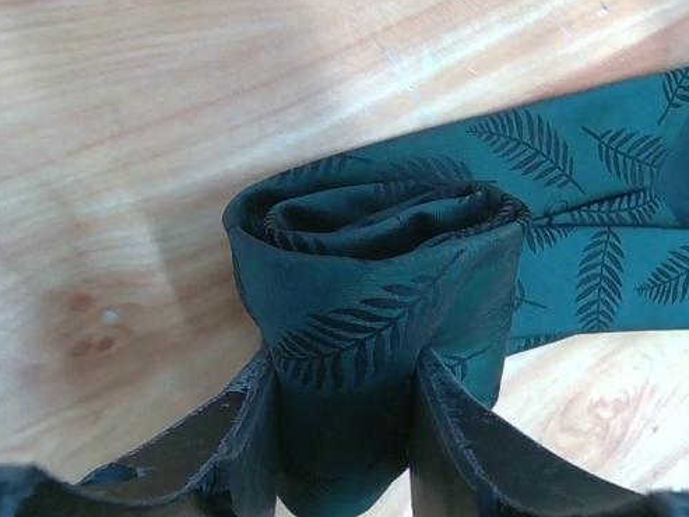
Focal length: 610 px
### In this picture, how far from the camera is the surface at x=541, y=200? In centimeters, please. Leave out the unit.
17.8

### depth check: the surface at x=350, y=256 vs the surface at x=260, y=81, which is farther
surface at x=260, y=81

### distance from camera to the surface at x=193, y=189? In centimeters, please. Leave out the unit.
14.6

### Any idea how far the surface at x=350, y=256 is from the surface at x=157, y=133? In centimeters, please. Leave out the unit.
5.8

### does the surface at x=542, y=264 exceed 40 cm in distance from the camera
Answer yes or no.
No

